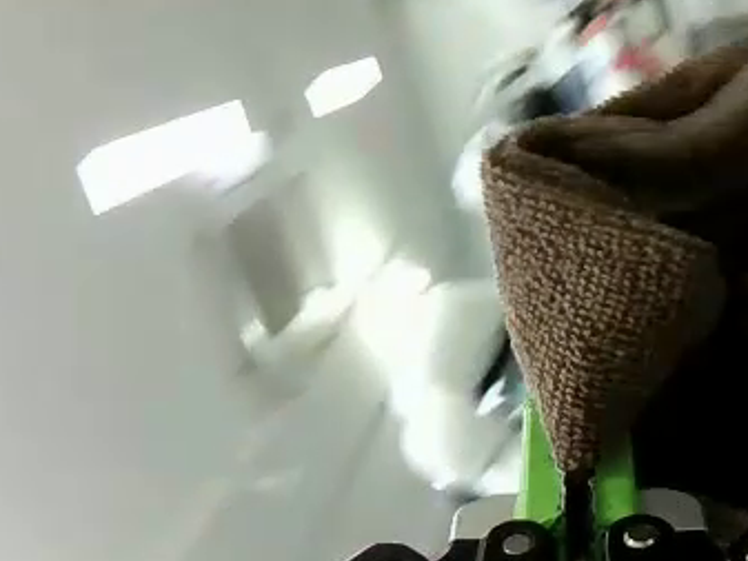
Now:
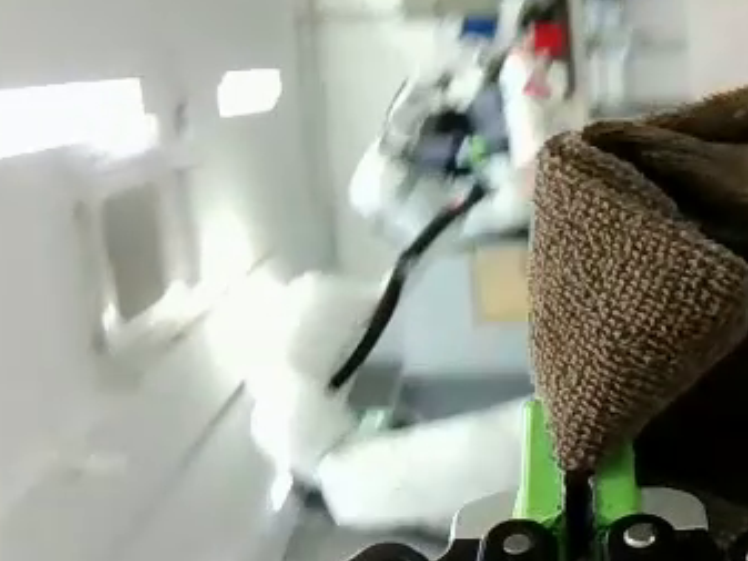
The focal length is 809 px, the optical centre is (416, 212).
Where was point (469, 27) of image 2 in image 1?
out of view
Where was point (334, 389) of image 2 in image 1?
[482, 389]
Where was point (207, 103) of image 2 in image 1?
[303, 107]
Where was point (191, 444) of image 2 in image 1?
[358, 443]
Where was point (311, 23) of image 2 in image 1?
[389, 2]
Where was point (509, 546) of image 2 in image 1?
on the gripper
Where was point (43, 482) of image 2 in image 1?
[218, 513]
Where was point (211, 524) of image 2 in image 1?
[391, 516]
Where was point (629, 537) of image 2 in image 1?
on the gripper
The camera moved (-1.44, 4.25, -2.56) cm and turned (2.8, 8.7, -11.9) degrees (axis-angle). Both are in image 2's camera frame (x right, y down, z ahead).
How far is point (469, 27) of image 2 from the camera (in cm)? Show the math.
In image 1: out of view, so can't triangulate
Depth by eye ≈ 591.2 cm
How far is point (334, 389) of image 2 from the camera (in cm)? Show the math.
In image 1: (482, 389)
Lens distortion: small
Without the rotation = (482, 389) rotated by (-2.8, -8.7, 11.9) degrees = (317, 428)
Shift in y = 428 − 389 = 39 px
Pixels from centre = 428 − 212 = 216 px
Depth = (focal length × move down − pixels from centre × move ahead) / shift = (809 × 4.25 − 216 × (-2.56)) / 39 = (3438.25 − (-552.96)) / 39 = 3991.21 / 39 = 102.3 cm
